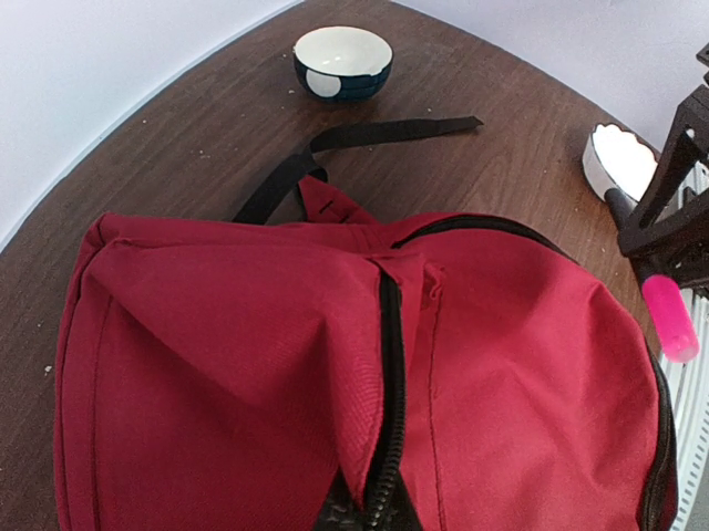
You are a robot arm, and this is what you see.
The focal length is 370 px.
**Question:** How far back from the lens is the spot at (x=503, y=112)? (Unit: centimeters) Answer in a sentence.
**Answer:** The z-distance from the camera to the spot at (x=503, y=112) is 44.3 centimeters.

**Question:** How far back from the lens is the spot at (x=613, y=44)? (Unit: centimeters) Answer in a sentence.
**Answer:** The z-distance from the camera to the spot at (x=613, y=44) is 42.0 centimeters.

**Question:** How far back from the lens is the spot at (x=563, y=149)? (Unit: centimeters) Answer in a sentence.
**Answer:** The z-distance from the camera to the spot at (x=563, y=149) is 43.0 centimeters.

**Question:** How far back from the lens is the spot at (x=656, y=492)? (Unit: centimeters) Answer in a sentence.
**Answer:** The z-distance from the camera to the spot at (x=656, y=492) is 17.2 centimeters.

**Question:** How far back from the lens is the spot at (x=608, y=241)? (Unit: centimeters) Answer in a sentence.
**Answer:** The z-distance from the camera to the spot at (x=608, y=241) is 37.8 centimeters.

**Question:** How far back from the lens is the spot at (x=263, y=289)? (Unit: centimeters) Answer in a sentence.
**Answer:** The z-distance from the camera to the spot at (x=263, y=289) is 13.8 centimeters.

